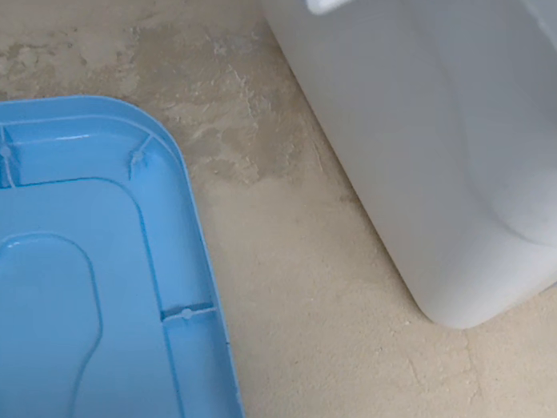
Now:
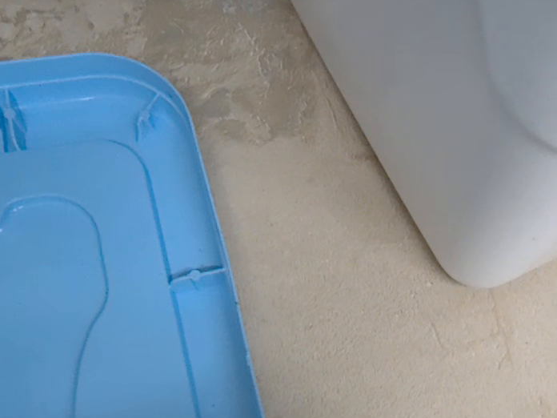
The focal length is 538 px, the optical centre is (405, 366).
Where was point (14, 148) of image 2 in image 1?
[8, 185]
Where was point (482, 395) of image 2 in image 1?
out of view
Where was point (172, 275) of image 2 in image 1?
[164, 312]
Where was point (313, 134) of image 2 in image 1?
[300, 176]
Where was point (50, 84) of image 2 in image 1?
[46, 123]
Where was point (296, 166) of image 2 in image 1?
[283, 207]
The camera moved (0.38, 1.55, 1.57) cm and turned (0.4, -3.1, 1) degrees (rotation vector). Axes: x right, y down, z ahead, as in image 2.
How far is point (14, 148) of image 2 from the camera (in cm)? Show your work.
In image 1: (8, 185)
Lens distortion: small, but non-square pixels can throw off triangulation
Depth by eye: about 20.9 cm
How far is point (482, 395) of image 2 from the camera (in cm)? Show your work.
In image 1: out of view, so can't triangulate
Depth by eye: about 21.5 cm
